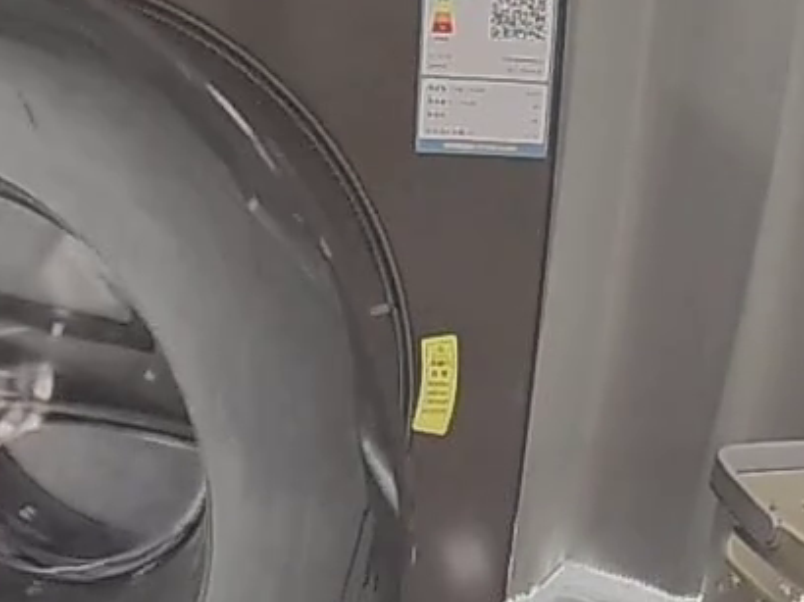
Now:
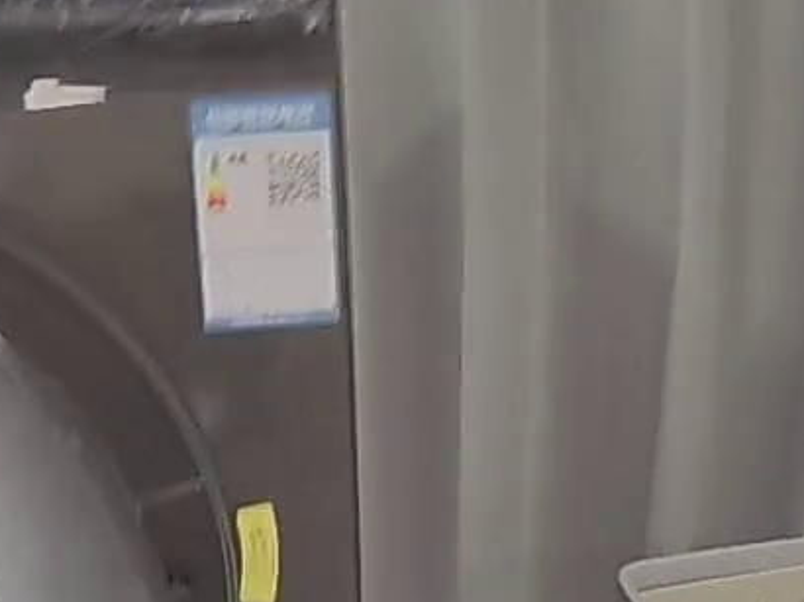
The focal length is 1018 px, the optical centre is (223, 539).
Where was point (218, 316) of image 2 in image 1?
[429, 140]
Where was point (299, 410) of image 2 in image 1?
[494, 245]
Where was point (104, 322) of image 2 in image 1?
[318, 135]
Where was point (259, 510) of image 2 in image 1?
[443, 342]
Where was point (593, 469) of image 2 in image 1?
[663, 363]
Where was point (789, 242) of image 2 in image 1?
out of view
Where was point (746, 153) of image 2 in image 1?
out of view
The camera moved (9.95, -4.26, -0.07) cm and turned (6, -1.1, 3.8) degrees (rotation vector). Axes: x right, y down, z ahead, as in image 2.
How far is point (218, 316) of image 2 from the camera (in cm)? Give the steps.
In image 1: (429, 140)
Lens distortion: too large to triangulate
Depth ≈ 49.2 cm
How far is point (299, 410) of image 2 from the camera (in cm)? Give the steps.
In image 1: (494, 245)
Lens distortion: too large to triangulate
Depth ≈ 50.9 cm
